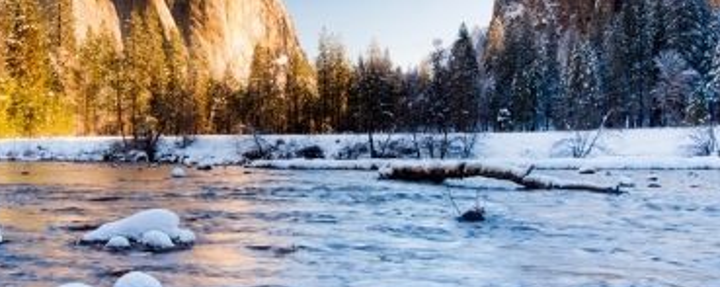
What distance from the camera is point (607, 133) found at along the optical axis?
49756 mm

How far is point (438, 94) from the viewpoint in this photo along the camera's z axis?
70.1 m

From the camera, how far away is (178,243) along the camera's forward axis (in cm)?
1275

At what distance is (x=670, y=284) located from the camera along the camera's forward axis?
9.80m

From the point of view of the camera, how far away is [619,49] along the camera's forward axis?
72382 mm

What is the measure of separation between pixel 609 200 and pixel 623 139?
27524 mm

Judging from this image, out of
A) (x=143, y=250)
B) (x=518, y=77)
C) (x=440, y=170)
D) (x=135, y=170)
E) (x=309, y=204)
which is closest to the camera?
(x=143, y=250)

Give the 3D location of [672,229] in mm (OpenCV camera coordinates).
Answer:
(5977, 1637, 15411)

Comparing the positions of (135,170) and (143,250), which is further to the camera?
(135,170)

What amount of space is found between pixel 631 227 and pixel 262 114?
66.2 m

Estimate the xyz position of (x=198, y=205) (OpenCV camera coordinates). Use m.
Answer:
(-3.96, 1.52, 19.99)

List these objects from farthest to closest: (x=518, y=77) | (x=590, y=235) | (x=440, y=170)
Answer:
(x=518, y=77) > (x=440, y=170) > (x=590, y=235)

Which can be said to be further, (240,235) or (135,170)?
(135,170)

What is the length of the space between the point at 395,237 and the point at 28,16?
60733 millimetres

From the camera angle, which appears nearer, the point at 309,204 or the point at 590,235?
the point at 590,235

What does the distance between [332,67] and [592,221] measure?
6352cm

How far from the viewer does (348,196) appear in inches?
935

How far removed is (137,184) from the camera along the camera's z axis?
1118 inches

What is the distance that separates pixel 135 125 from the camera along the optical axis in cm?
6617

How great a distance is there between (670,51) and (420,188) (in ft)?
168

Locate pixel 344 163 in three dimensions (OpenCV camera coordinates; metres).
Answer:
(-0.79, 0.99, 42.02)

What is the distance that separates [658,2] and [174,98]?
46.5m

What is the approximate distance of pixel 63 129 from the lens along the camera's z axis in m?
70.5
